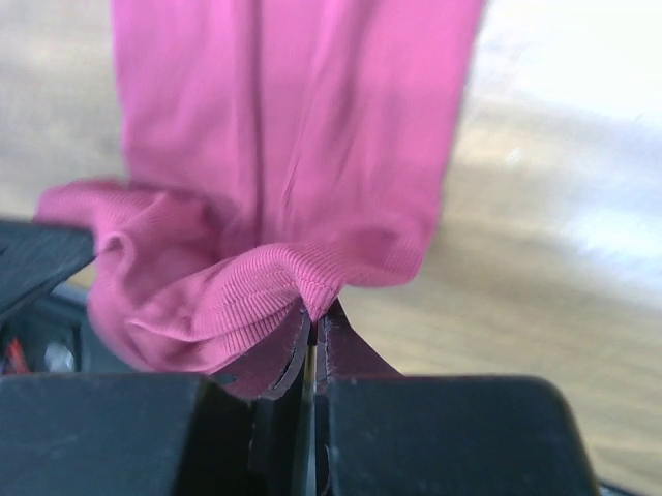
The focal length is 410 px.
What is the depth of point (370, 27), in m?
0.168
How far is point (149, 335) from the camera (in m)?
0.167
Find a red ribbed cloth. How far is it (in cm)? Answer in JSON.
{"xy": [291, 123], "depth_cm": 19.5}
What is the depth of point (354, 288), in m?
0.218
